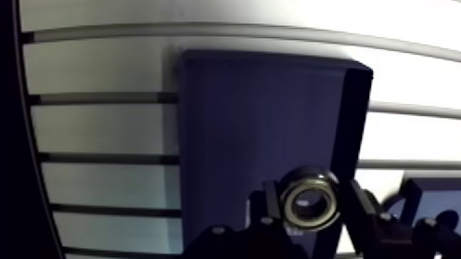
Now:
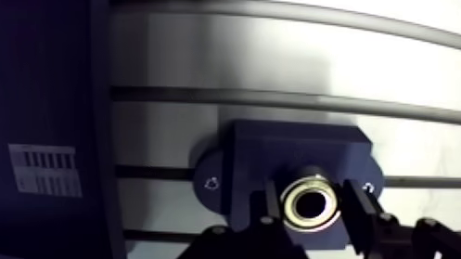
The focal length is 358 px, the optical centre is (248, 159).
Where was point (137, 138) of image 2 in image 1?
hidden
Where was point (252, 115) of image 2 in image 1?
[420, 175]
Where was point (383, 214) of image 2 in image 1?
on the gripper
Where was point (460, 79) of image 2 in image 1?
out of view
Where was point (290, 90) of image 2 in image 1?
[442, 159]
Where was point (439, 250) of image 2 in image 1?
on the gripper
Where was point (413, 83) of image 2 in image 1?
out of view
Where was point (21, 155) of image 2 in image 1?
hidden
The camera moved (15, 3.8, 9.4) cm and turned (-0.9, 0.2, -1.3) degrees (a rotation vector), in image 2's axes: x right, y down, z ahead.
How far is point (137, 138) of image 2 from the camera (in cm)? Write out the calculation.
Same point in image 1: hidden, so can't triangulate
Estimated depth ≈ 20.3 cm
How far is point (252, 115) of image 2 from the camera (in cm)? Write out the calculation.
Same point in image 1: (420, 175)
Lens distortion: too large to triangulate
Estimated depth ≈ 20.0 cm
